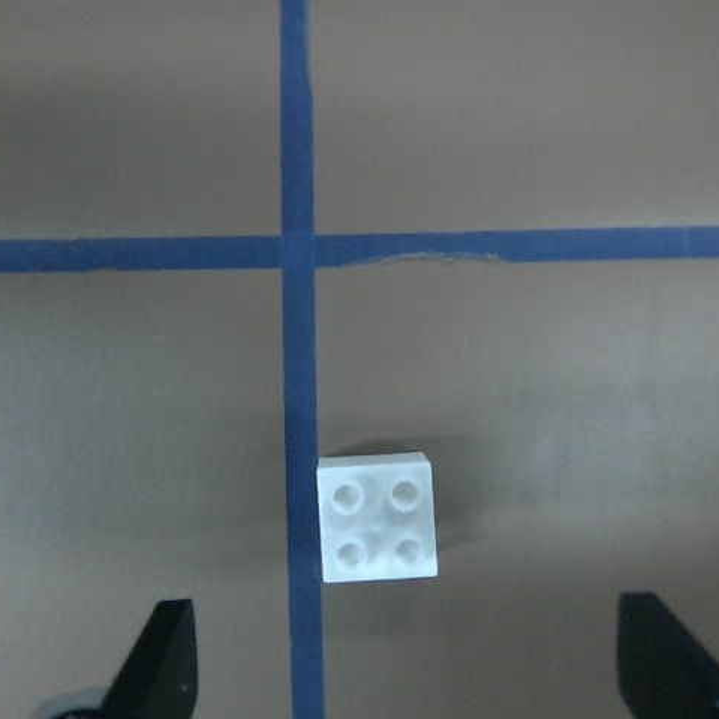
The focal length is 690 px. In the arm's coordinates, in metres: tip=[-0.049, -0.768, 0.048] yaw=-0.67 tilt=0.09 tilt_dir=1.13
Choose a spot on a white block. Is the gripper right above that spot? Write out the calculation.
White block: pixel (376, 501)
Spot straight below the gripper: (395, 565)
Gap right in the picture ≈ -0.005 m
Gap up in the picture ≈ 0.018 m
Picture right, in the arm's axes = (cos(yaw), sin(yaw)) = (cos(-0.67), sin(-0.67)) = (0.784, -0.621)
Picture up, in the arm's axes = (-sin(yaw), cos(yaw)) = (0.621, 0.784)
Move = gap right × picture right + gap up × picture up = -0.005 × (0.784, -0.621) + 0.018 × (0.621, 0.784) = (0.007, 0.017) m
New position = tip + move = (-0.049, -0.768) + (0.007, 0.017) = (-0.042, -0.751) m
Distance to move = √(0.007² + 0.017²) = 0.018 m
Lined up (within 0.02 m)? 0.018 < 0.02, so yes
